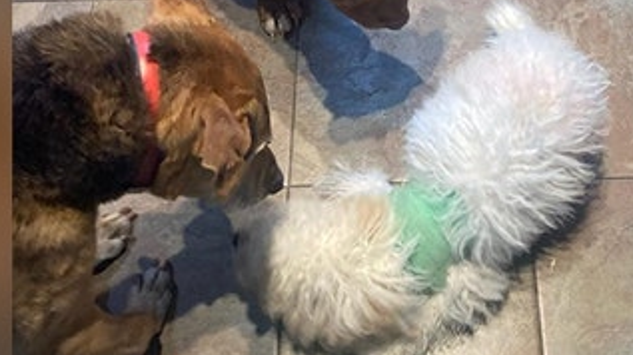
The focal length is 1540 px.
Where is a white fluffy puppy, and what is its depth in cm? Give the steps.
Pixel: (442, 208)
Edges: (294, 340), (594, 64)
Apparent size = √((594 − 294)² + (340 − 64)²) = 408 px
Real size ≈ 48.2 cm
Distance = focal length × real size ÷ apparent size = 1540 × 48.2 ÷ 408 = 181.9 cm
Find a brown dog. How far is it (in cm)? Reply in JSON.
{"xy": [118, 148], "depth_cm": 156.9}
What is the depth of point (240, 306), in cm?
183.6
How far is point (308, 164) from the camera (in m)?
1.993
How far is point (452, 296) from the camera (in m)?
1.798
